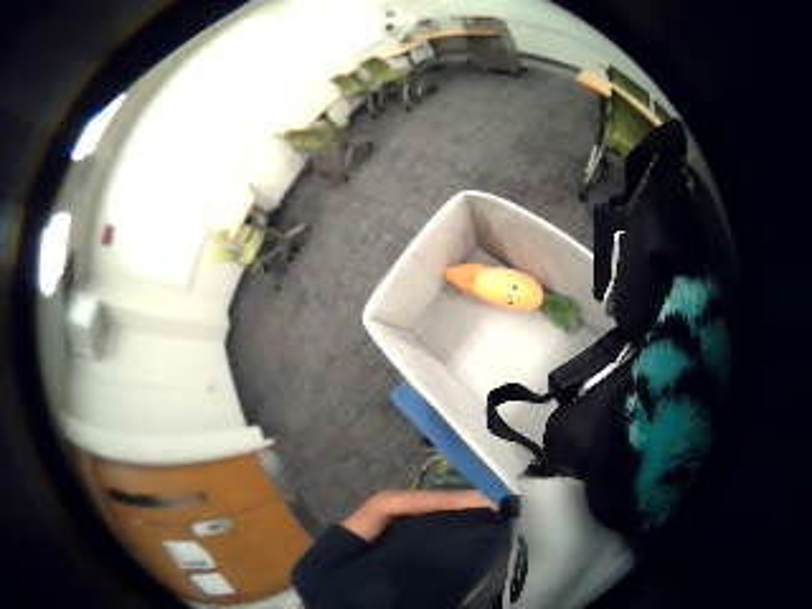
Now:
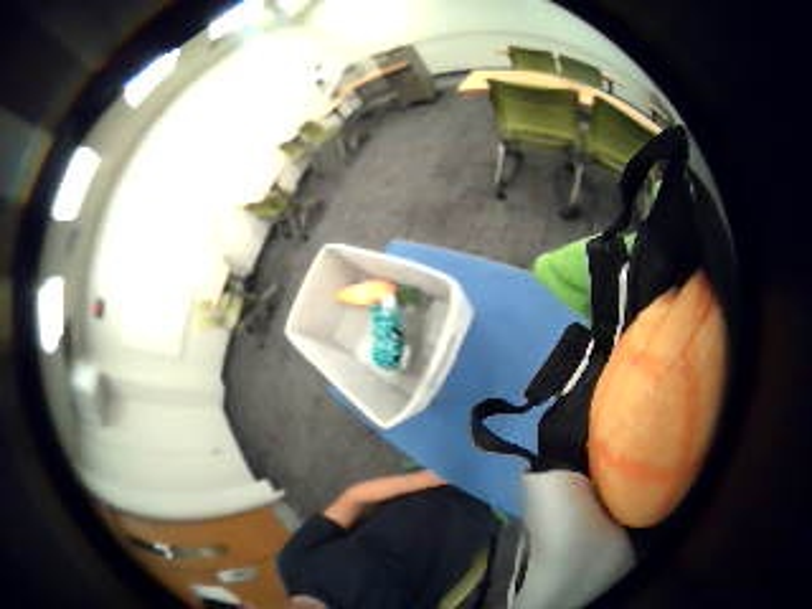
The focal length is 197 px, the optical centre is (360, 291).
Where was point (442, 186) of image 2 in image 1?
[521, 163]
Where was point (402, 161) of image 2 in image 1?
[476, 121]
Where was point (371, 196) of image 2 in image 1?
[434, 150]
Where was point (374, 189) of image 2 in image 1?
[438, 142]
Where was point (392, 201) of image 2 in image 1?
[458, 163]
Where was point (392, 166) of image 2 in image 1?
[463, 123]
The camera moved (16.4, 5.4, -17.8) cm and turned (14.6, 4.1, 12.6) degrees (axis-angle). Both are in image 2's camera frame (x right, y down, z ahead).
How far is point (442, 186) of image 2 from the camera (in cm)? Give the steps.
In image 1: (521, 163)
Lens distortion: too large to triangulate
Estimated depth: about 139.3 cm
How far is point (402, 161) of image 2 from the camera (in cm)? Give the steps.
In image 1: (476, 121)
Lens distortion: too large to triangulate
Estimated depth: about 176.7 cm
